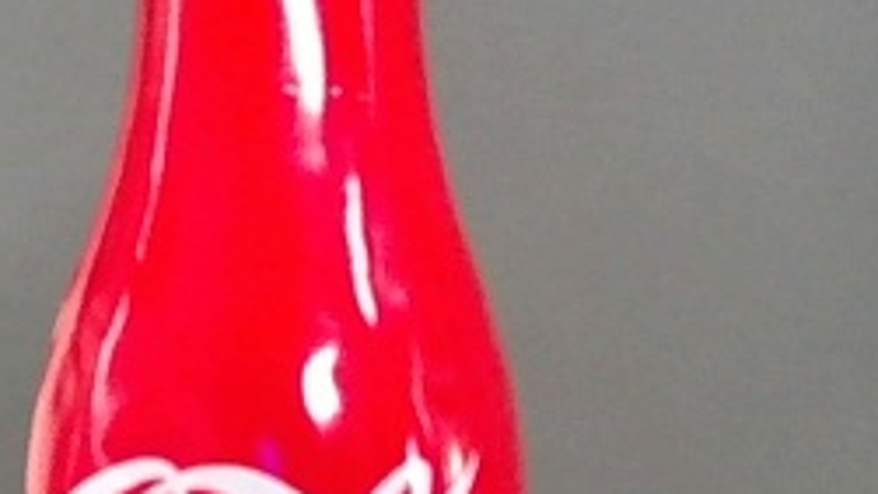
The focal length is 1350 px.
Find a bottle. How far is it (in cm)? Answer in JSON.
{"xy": [274, 446], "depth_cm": 11.4}
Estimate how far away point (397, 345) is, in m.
0.118
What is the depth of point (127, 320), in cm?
11.9
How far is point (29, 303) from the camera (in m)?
0.494
